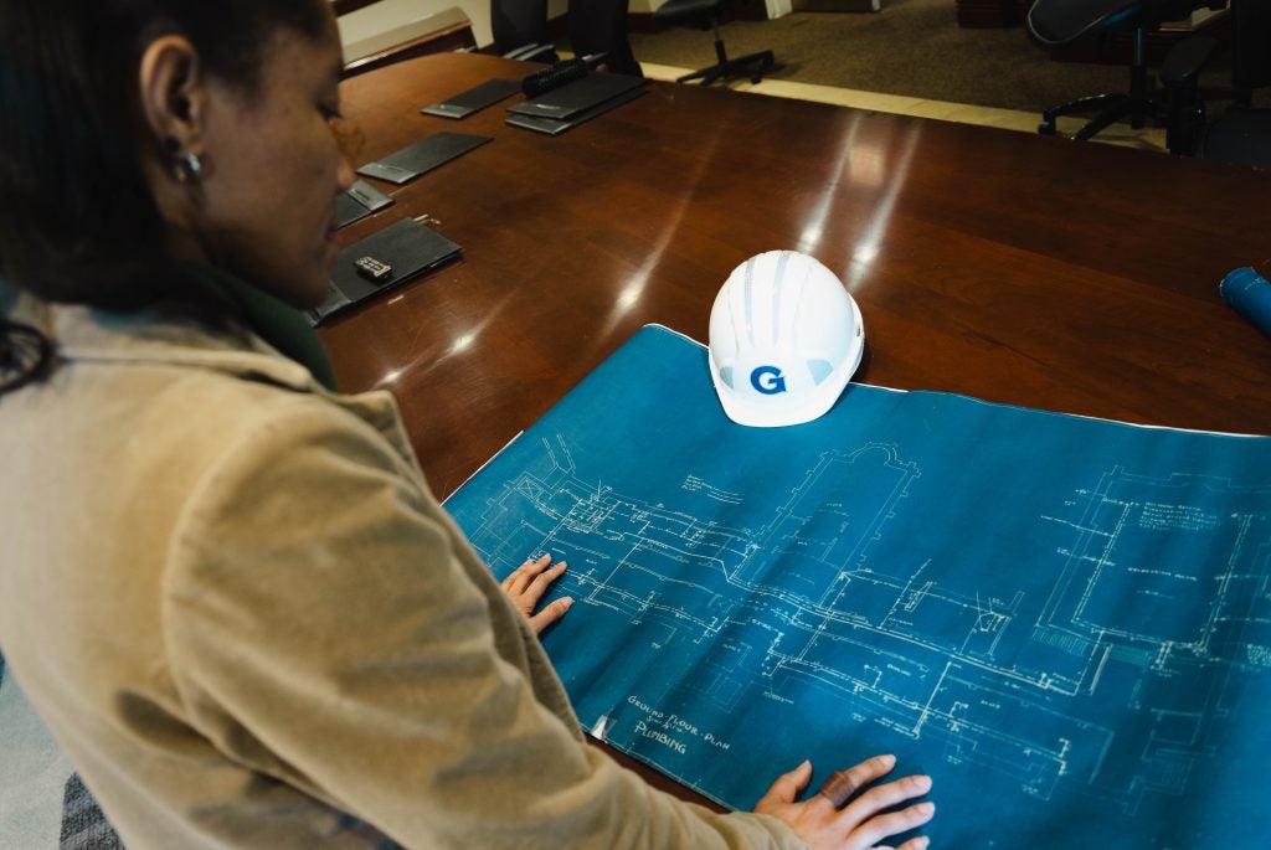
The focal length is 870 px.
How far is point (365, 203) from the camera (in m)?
2.164
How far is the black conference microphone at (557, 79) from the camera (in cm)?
244.1
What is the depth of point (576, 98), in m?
2.295
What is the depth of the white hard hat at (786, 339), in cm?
112.2
